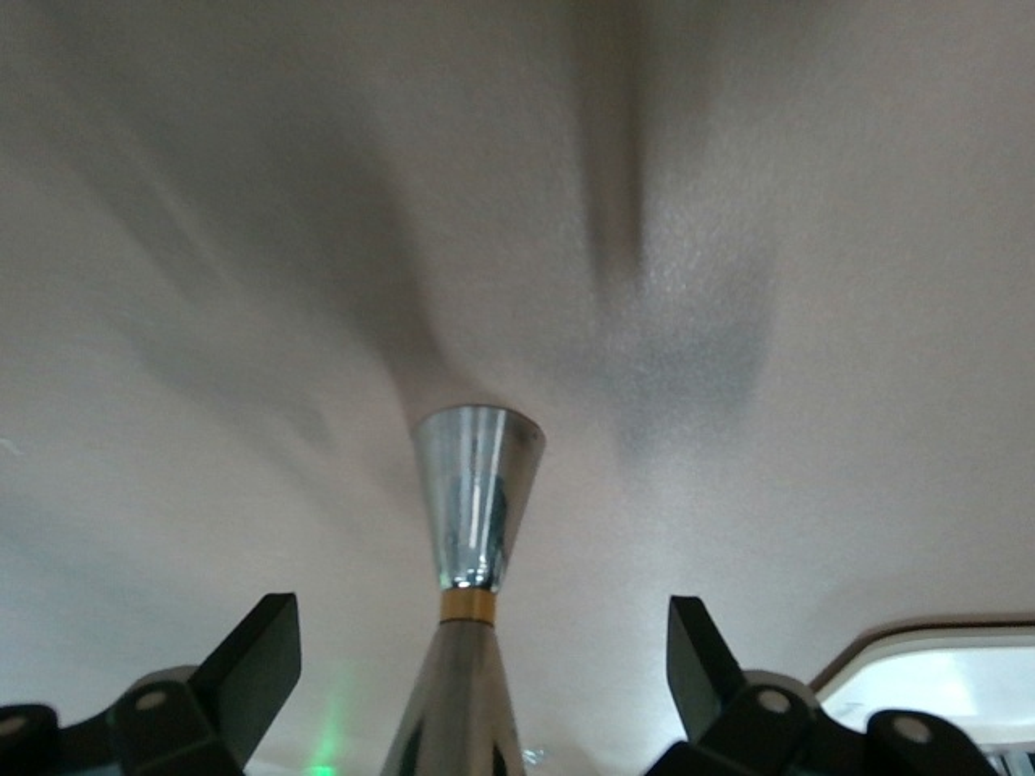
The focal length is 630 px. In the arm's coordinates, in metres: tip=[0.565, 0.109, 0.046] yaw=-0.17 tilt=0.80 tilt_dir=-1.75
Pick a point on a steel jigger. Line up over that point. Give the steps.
Steel jigger: pixel (473, 514)
Spot straight below the gripper: (488, 459)
Error right in the image ≈ -0.003 m
Error up in the image ≈ 0.014 m (measured in the arm's xy plane; from this camera angle, the point appears below the landing spot)
Image right, in the arm's axes = (cos(yaw), sin(yaw)) = (cos(-0.17), sin(-0.17)) = (0.986, -0.169)
Image up, in the arm's axes = (-sin(yaw), cos(yaw)) = (0.169, 0.986)
Move = error right × image right + error up × image up = -0.003 × (0.986, -0.169) + 0.014 × (0.169, 0.986) = (-0.001, 0.014) m
Target = tip + move = (0.565, 0.109) + (-0.001, 0.014) = (0.564, 0.123) m
Distance to move = √((-0.001)² + 0.014²) = 0.014 m
Lined up to begin with (within 0.02 m)? 0.014 < 0.02, so yes
